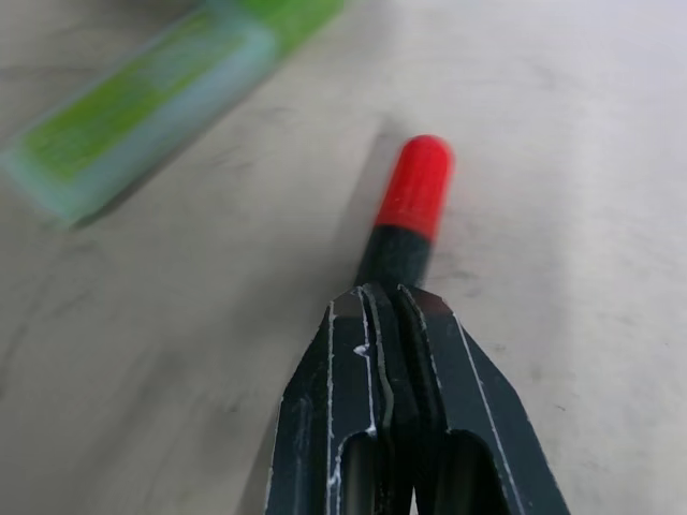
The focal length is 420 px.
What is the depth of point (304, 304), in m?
0.104
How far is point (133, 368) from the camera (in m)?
0.092
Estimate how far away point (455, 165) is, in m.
0.125
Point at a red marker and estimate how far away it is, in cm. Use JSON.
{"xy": [413, 197], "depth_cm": 10.5}
